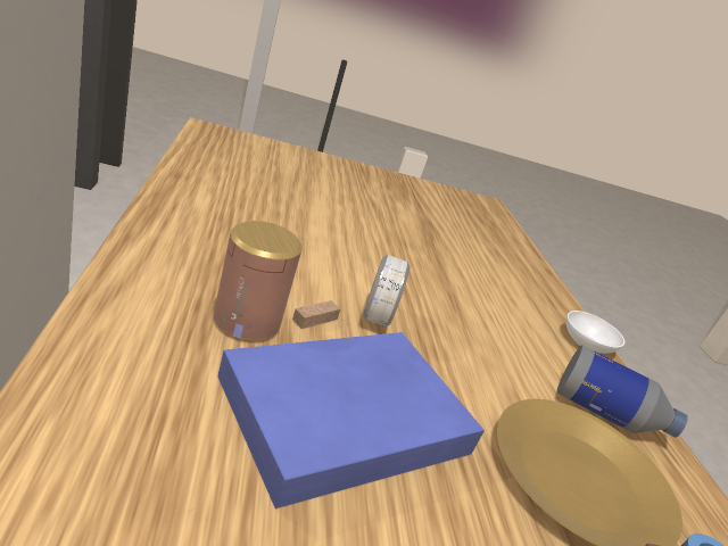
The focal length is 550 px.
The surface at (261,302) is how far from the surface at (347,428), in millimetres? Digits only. 163
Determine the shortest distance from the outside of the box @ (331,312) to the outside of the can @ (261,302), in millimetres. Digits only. 18
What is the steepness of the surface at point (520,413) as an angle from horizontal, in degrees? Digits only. 26
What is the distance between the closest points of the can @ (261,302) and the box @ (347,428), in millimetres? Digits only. 42
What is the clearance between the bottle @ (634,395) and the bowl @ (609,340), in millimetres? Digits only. 83
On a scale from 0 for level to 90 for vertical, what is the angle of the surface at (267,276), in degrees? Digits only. 90
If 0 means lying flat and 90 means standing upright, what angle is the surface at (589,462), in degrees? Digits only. 0
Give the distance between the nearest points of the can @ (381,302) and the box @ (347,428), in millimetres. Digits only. 28
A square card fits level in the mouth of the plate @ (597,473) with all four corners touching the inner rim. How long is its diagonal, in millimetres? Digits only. 185
